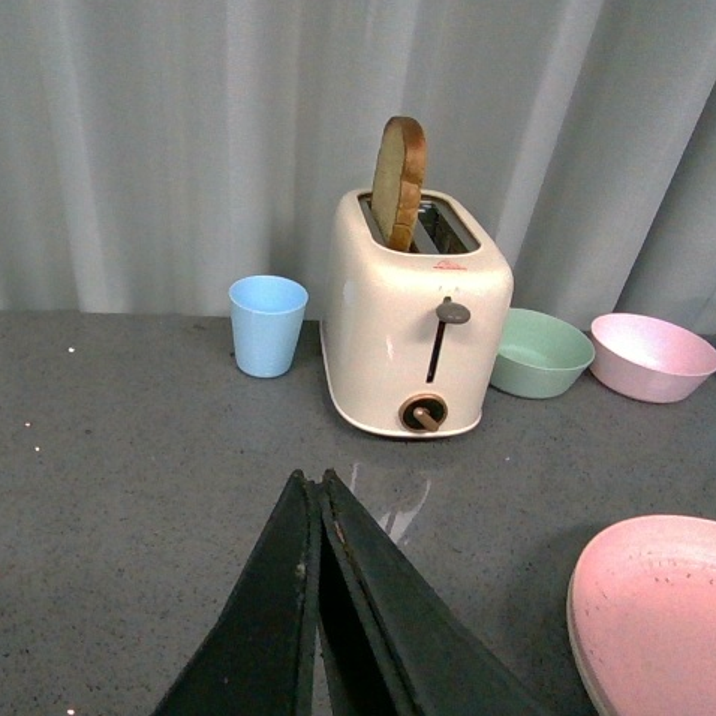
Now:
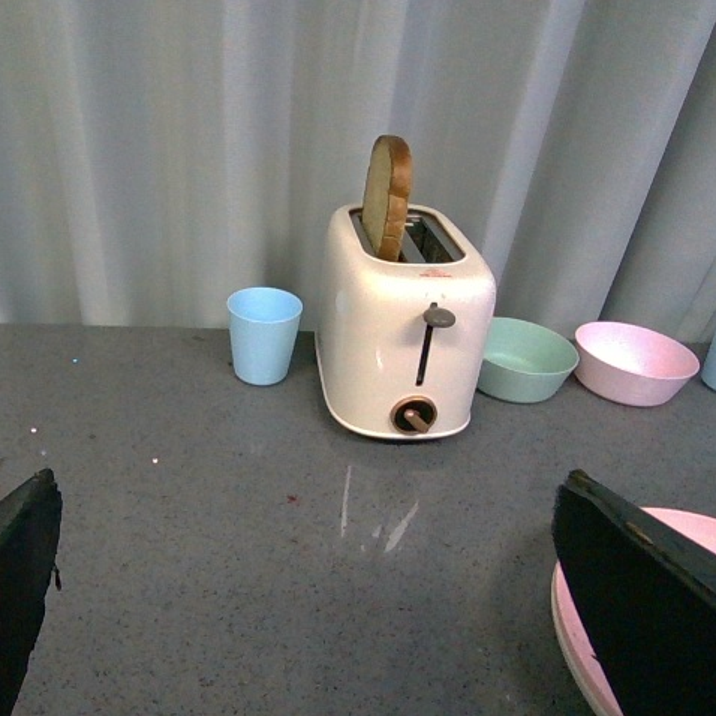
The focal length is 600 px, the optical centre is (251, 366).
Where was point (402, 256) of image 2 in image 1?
[413, 246]
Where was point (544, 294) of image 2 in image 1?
[560, 282]
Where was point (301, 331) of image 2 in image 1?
[306, 321]
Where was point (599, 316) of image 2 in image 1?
[616, 306]
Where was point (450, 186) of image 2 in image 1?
[463, 170]
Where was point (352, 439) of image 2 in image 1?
[359, 436]
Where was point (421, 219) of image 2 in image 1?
[433, 205]
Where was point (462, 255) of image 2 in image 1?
[476, 245]
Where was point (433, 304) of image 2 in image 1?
[447, 299]
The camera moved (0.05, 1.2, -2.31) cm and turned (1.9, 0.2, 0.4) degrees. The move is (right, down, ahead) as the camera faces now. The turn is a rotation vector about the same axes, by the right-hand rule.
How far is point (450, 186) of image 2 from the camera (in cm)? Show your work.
In image 1: (463, 170)
Lens distortion: small
Corrected for the turn = (463, 170) rotated by (-1.9, -0.2, -0.4) degrees = (457, 191)
Disparity in x = 457 − 450 = 7 px, too small to triangulate
Depth ≈ 67.1 cm
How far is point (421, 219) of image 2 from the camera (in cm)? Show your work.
In image 1: (433, 205)
Lens distortion: small
Corrected for the turn = (433, 205) rotated by (-1.9, -0.2, -0.4) degrees = (428, 225)
Disparity in x = 428 − 421 = 7 px, too small to triangulate
Depth ≈ 63.6 cm
